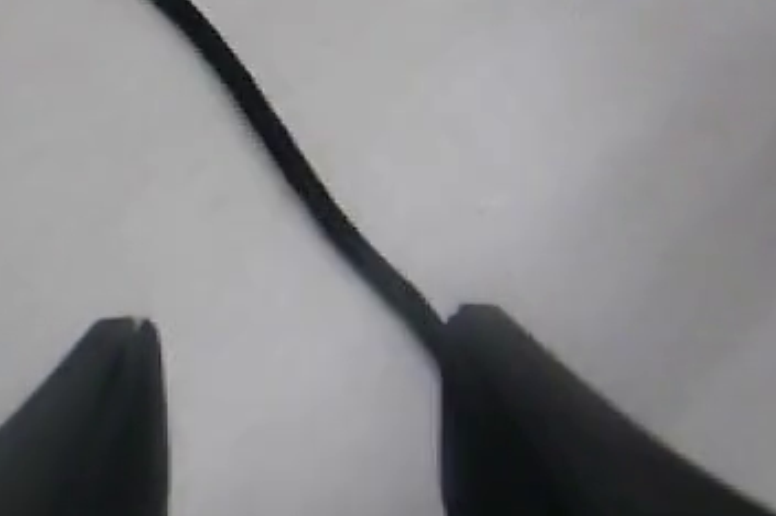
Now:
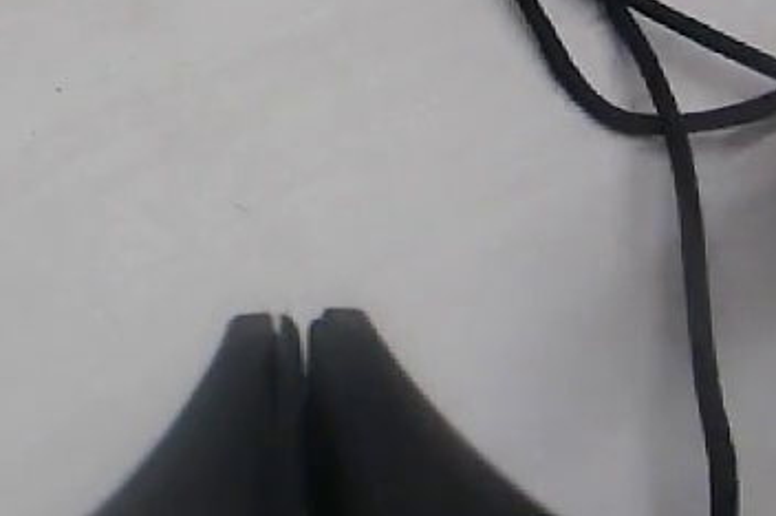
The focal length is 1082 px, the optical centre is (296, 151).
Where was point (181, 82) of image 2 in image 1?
out of view
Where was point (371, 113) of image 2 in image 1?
out of view
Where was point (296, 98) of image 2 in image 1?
out of view
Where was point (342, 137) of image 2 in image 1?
out of view
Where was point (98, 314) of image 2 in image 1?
out of view
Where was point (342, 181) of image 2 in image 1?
out of view
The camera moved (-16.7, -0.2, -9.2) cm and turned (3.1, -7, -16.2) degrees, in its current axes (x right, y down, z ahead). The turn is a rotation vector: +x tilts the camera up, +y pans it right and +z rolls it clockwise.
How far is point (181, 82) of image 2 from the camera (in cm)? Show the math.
Same point in image 1: out of view, so can't triangulate
Estimated depth ≈ 36.7 cm
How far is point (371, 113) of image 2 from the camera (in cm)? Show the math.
Same point in image 1: out of view, so can't triangulate
Estimated depth ≈ 36.4 cm
